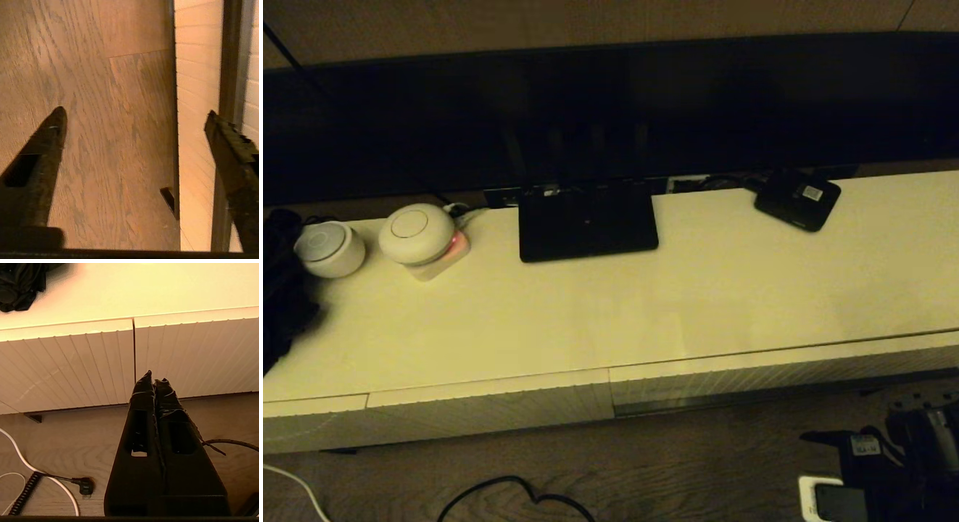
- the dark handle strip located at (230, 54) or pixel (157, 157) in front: dark handle strip located at (230, 54)
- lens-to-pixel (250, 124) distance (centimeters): 21
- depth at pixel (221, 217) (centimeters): 27
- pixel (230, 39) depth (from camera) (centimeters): 20
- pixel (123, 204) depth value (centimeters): 58
